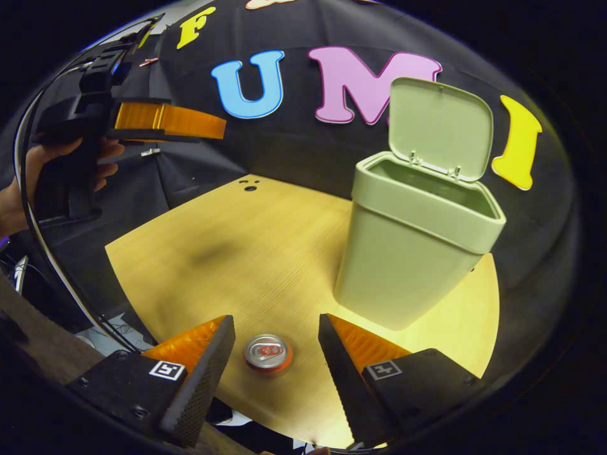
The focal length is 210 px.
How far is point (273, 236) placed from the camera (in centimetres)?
53.0

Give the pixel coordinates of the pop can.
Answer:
[267,352]

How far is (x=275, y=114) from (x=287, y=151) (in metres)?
0.17

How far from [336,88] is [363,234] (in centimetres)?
46.8

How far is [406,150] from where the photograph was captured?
1.114 feet

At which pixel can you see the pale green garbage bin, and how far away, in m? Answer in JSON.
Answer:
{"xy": [408, 253], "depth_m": 0.230}

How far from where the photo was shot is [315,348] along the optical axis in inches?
10.84

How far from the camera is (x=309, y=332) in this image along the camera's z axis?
11.83 inches

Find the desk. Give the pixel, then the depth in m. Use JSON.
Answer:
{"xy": [224, 253], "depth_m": 0.459}

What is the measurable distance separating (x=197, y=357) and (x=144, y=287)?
0.40 meters

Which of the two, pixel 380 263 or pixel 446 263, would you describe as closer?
pixel 446 263

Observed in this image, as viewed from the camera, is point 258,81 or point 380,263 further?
point 258,81

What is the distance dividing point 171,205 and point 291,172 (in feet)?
2.06

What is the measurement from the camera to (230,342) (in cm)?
11.6

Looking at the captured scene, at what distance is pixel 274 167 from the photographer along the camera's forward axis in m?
0.78

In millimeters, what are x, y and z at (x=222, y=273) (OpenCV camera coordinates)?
(-170, 113, 401)

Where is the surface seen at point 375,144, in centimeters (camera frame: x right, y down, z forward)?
(21.1, -26.5, 51.0)

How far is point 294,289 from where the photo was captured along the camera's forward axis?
38.3 cm

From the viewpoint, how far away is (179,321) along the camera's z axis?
0.925 feet

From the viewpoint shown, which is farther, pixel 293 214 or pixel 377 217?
pixel 293 214
